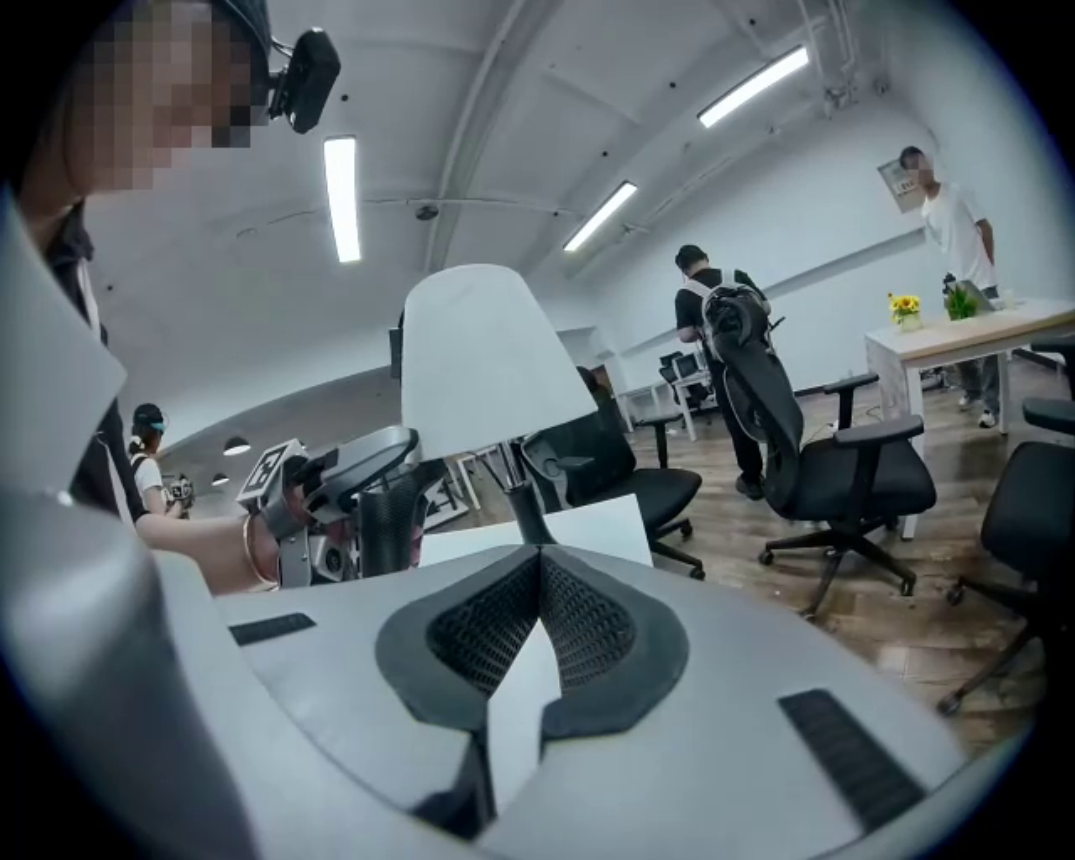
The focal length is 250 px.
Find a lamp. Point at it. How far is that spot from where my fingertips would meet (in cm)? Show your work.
Where the fingertips would meet: at (524, 542), depth: about 10.7 cm
Lamp: at (491, 375), depth: about 19.7 cm
Ahead = object depth - fingertip depth = 19.7 - 10.7 = 9.0 cm
Right of the fingertips: about -3.1 cm
Down from the fingertips: about -9.0 cm
Straight-line distance = sqrt(ahead^2 + right^2 + down^2) = sqrt(9.0^2 + (-3.1)^2 + (-9.0)^2) = 13.1 cm
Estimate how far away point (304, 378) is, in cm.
257.5
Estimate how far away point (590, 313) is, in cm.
476.7
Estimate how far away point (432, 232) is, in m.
2.546
